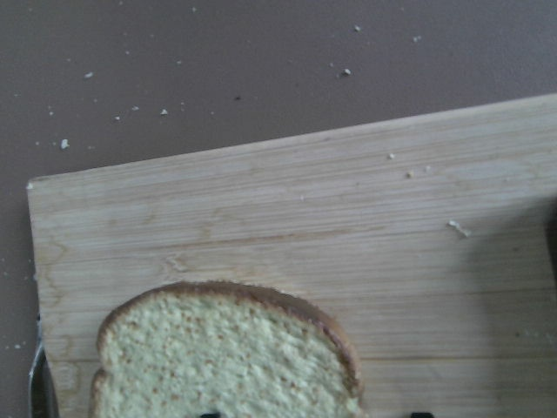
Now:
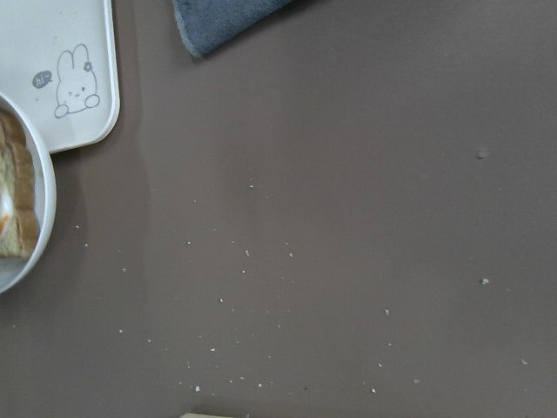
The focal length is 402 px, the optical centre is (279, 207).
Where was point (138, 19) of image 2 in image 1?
out of view
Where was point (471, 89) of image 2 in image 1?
out of view
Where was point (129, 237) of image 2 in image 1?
out of view
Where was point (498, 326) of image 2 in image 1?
out of view
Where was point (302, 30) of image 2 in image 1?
out of view
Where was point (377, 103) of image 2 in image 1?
out of view
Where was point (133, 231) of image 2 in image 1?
out of view
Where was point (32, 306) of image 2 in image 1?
out of view
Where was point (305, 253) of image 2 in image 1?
out of view
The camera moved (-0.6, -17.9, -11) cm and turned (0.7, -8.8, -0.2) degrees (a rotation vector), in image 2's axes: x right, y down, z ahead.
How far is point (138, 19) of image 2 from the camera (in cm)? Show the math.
In image 1: out of view, so can't triangulate
Estimated depth ~ 35.6 cm
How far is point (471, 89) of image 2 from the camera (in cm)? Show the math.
In image 1: out of view, so can't triangulate
Estimated depth ~ 24.8 cm
